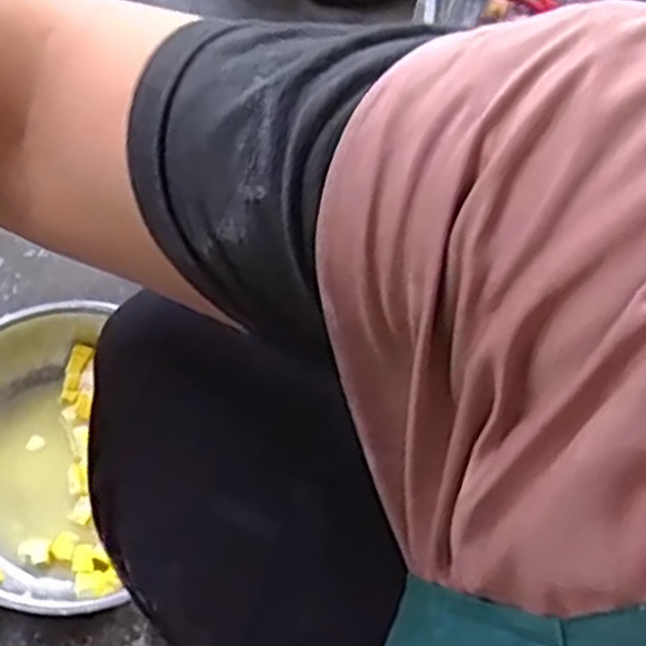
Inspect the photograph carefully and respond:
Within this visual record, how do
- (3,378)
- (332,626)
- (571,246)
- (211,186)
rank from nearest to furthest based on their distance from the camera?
(571,246) → (211,186) → (332,626) → (3,378)

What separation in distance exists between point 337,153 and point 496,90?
0.044 meters

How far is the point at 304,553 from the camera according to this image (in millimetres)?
357

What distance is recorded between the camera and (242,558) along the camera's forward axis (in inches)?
14.20

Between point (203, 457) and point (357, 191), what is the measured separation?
17.4 centimetres

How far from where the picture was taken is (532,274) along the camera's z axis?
7.89 inches

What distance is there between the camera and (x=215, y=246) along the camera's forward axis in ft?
0.863

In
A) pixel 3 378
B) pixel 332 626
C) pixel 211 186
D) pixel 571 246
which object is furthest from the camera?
pixel 3 378

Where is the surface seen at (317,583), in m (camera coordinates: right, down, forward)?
(-0.003, 0.101, 0.354)

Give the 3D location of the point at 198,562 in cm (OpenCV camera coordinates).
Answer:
(-5.2, 9.8, 36.8)

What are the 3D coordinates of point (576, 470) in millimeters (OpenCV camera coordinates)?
(51, 30, 198)

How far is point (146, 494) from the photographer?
376 mm

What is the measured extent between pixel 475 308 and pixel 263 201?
0.066m

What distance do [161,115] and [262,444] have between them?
149 mm

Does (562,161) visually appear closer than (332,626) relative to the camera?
Yes

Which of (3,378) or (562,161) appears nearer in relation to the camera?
(562,161)

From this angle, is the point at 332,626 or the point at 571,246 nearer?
the point at 571,246

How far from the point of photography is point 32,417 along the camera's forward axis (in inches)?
30.64

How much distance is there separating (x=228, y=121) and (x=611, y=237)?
11.2 centimetres

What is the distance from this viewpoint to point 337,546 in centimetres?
35.5

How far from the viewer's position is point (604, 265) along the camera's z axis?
19.0 centimetres

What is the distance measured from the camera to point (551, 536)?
21.1cm

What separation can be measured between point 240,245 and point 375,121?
54 mm
